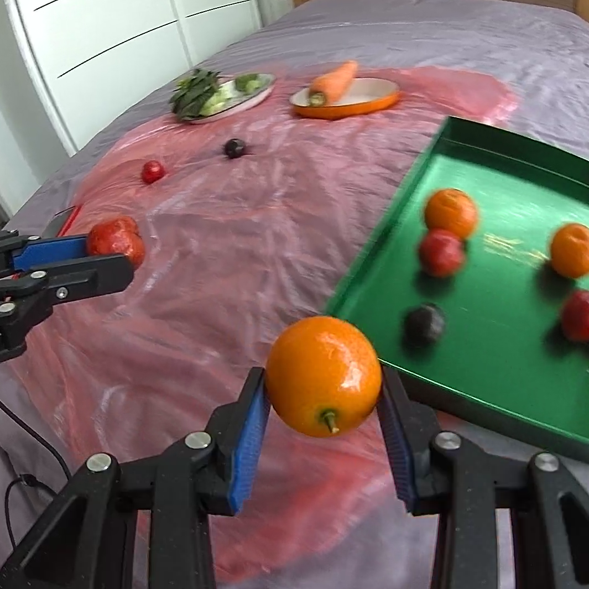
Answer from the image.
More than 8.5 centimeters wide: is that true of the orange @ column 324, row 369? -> no
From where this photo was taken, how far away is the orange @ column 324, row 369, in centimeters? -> 9.8
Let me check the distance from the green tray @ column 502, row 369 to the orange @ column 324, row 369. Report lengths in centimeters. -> 14.6
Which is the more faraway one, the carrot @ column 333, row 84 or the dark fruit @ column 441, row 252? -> carrot
